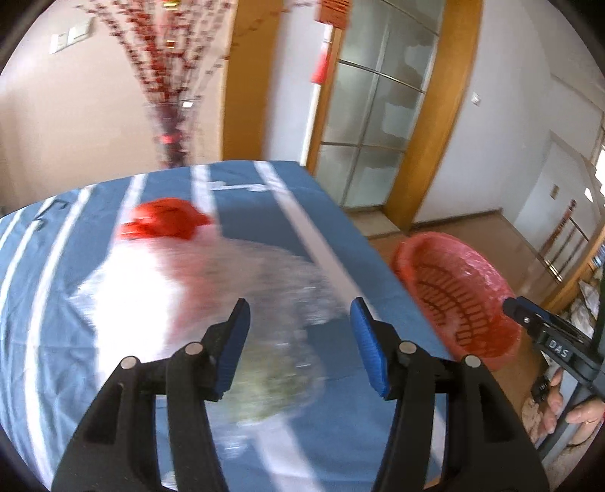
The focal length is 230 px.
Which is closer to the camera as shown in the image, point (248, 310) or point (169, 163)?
point (248, 310)

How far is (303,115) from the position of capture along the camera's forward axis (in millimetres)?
816

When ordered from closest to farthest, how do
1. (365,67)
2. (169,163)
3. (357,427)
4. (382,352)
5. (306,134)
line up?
1. (382,352)
2. (357,427)
3. (169,163)
4. (306,134)
5. (365,67)

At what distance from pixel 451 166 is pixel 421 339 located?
173.6cm

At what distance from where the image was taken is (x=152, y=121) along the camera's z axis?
0.37m

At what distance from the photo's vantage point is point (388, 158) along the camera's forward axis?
5.059ft

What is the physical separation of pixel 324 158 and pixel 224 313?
4.390 feet

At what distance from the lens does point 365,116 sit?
1.23m

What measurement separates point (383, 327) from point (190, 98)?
1.747ft

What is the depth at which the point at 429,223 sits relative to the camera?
185.0 centimetres

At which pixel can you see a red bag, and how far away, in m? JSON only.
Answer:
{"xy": [162, 224], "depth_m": 0.191}

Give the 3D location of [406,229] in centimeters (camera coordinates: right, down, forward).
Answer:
(84.0, -14.2, 170.9)

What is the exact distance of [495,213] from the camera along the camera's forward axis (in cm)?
269.3

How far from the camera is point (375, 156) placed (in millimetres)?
1482

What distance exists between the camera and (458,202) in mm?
1843

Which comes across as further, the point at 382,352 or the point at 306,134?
the point at 306,134

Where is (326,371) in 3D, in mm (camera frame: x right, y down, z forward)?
(23, 109, 184)

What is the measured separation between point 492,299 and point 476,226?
97.02 inches

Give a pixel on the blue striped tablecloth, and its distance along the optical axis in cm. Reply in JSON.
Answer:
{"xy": [264, 204], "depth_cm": 35.7}

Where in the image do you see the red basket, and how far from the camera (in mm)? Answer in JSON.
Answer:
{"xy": [457, 299], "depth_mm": 433}
